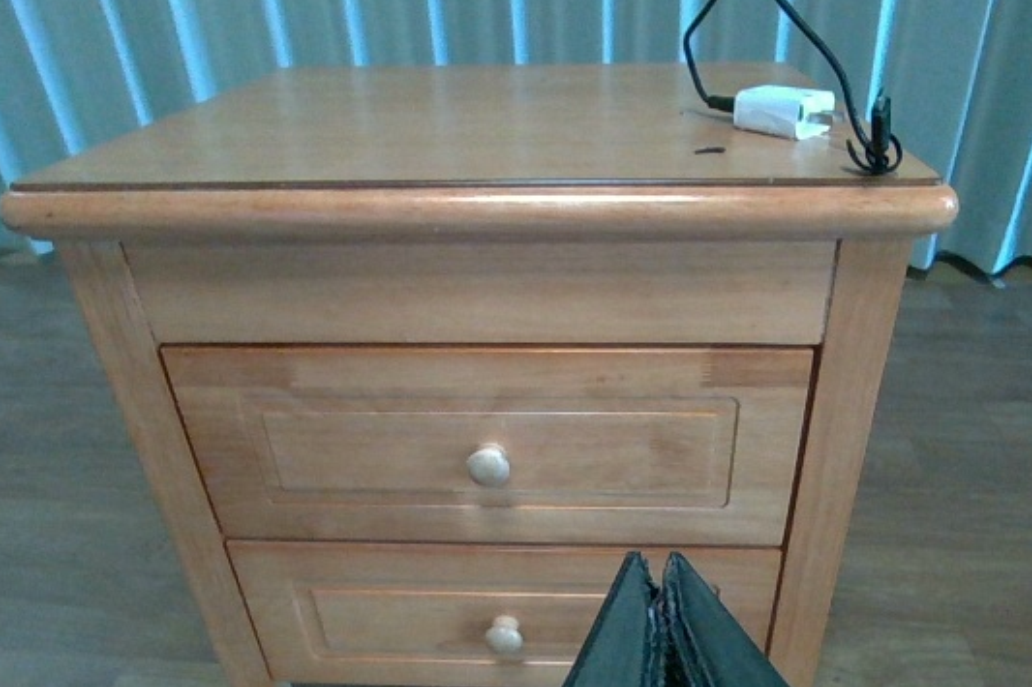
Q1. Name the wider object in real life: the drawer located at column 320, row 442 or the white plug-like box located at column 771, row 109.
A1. drawer

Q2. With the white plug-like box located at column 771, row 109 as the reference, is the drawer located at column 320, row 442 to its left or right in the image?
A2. left

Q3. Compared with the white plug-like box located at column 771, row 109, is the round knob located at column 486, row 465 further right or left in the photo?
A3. left

